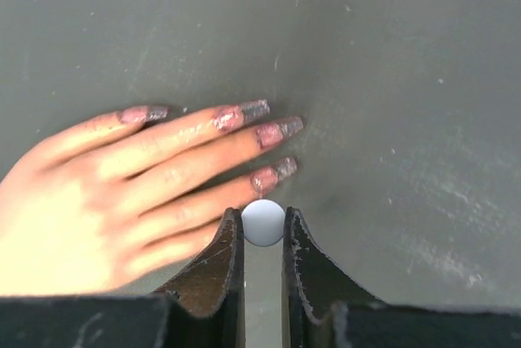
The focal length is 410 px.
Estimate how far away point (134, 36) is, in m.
0.219
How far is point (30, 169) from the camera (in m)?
0.205
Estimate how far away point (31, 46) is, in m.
0.234
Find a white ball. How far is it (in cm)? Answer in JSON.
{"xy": [264, 215], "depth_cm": 13.4}
